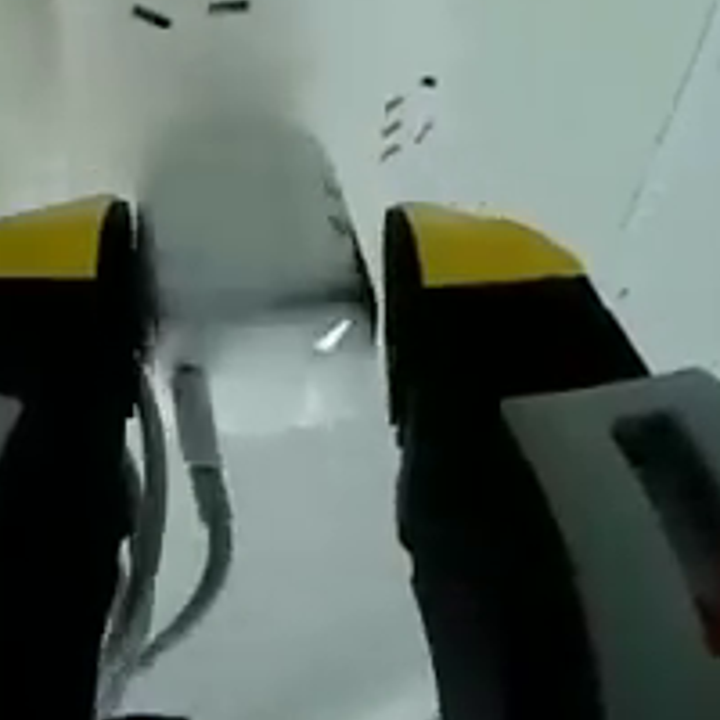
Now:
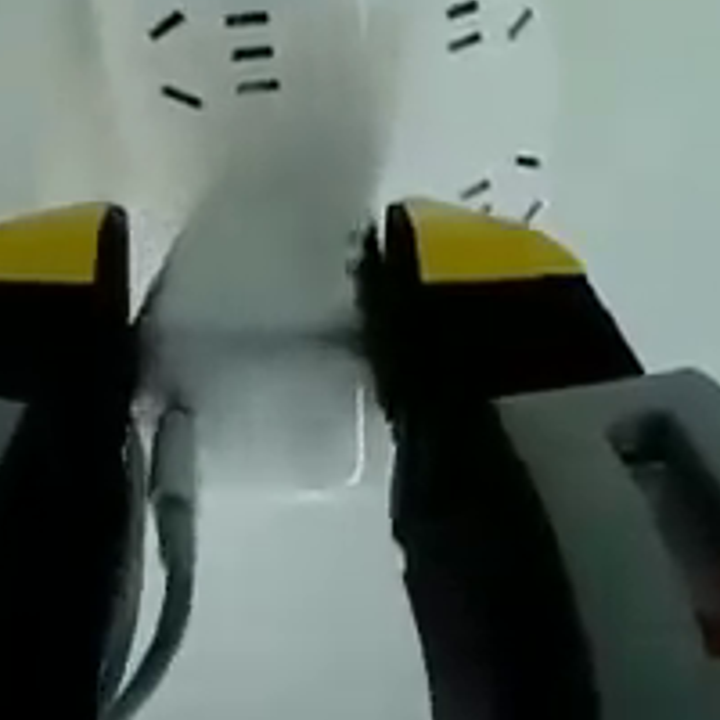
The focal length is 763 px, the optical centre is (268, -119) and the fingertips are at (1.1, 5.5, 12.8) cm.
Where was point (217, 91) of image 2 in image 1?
[188, 12]
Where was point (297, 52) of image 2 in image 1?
out of view
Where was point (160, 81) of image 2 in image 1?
[131, 0]
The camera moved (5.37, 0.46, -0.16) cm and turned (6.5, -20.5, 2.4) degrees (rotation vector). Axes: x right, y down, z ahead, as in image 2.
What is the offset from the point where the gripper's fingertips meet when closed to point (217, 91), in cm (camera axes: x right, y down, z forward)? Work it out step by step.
In image 1: (188, 12)
Lens distortion: small
Without the rotation = (188, 12) rotated by (-6.5, 20.5, -2.4) degrees = (475, 107)
Disparity in x = 475 - 217 = 258 px
Pixels from centre = 475 - 268 = 207 px
Depth = (focal length × move right - pixels from centre × move ahead) / disparity = (763 × 5.37 - 207 × (-0.16)) / 258 = (4097.31 - (-33.12)) / 258 = 4130.43 / 258 = 16.0 cm
Right of the camera = (x - centre x) × depth / focal length = (217 - 268) × 16.0 / 763 = -1.1 cm
Down from the camera = (y - centre y) × depth / focal length = (91 - (-119)) × 16.0 / 763 = 4.4 cm
Offset = (right, down, depth) - fingertips = (-1.1, 4.4, 16.0) - (1.1, 5.5, 12.8) = (-2.2, -1.1, 3.2) cm
If I closed now, would that point be between the fingertips? no
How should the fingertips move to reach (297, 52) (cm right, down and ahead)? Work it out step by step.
In image 1: out of view, so can't triangulate
Depth by eye ≈ 16.1 cm
Right of the camera = (x - centre x) × depth / focal length = (297 - 268) × 16.1 / 763 = 0.6 cm
Down from the camera = (y - centre y) × depth / focal length = (52 - (-119)) × 16.1 / 763 = 3.6 cm
Offset = (right, down, depth) - fingertips = (0.6, 3.6, 16.1) - (1.1, 5.5, 12.8) = (-0.5, -1.9, 3.3) cm
If I closed now, would that point be between the fingertips? no
